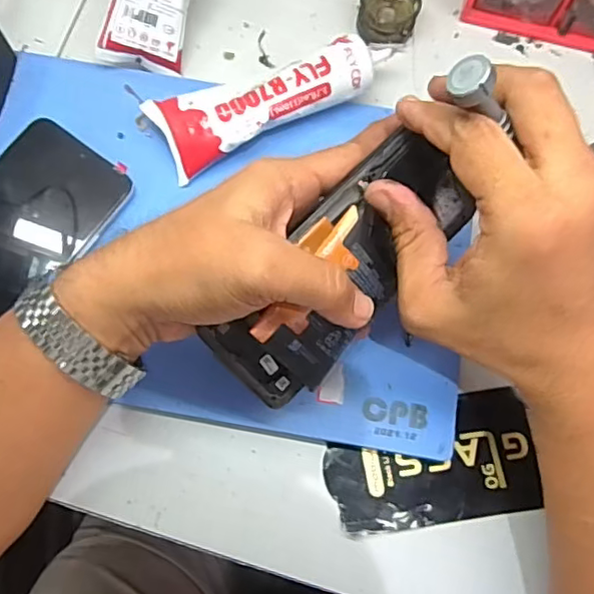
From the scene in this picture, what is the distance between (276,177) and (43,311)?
11.9 cm

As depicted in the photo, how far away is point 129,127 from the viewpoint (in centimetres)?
38.2

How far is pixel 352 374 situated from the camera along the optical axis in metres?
0.340

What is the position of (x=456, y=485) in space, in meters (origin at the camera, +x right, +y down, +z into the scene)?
(0.089, 0.107, 0.333)

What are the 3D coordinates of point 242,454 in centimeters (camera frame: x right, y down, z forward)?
(-3.2, 9.0, 32.8)

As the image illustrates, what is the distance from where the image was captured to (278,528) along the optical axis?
0.317 m

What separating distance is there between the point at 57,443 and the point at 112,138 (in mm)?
198

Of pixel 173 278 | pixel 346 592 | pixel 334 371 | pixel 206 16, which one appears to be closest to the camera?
pixel 173 278

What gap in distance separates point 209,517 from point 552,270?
21.2 centimetres

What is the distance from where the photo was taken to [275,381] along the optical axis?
30.4 cm

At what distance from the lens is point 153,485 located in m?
0.319

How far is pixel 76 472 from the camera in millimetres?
318

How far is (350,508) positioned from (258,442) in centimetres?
6.2

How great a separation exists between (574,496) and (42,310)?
250mm

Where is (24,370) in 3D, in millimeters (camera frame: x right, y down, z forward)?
(-122, 33, 252)

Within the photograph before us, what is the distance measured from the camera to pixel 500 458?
1.114ft

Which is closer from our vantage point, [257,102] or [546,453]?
[546,453]

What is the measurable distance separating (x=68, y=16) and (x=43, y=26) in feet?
0.062

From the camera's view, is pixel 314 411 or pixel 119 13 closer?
pixel 314 411

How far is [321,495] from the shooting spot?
32.4cm

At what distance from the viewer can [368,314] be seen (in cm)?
27.3

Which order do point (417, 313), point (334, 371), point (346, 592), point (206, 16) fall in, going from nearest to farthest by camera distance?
1. point (417, 313)
2. point (346, 592)
3. point (334, 371)
4. point (206, 16)

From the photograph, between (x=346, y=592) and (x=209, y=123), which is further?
(x=209, y=123)
